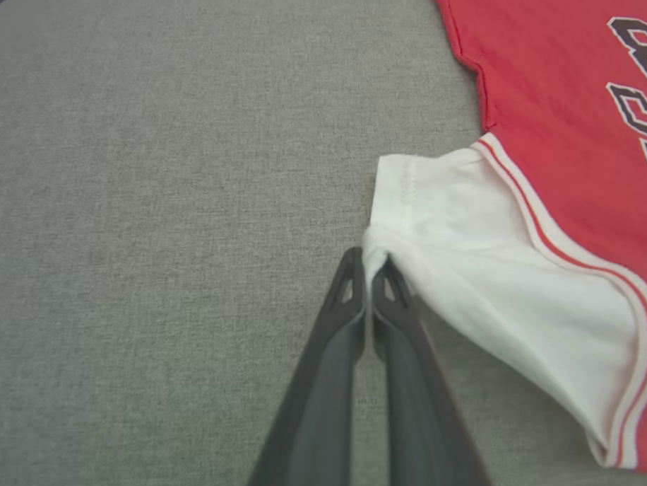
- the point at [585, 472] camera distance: 0.12 metres
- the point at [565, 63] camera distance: 0.20 metres
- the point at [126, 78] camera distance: 0.22 metres
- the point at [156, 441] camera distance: 0.13 metres
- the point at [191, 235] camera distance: 0.16 metres
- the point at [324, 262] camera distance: 0.15 metres
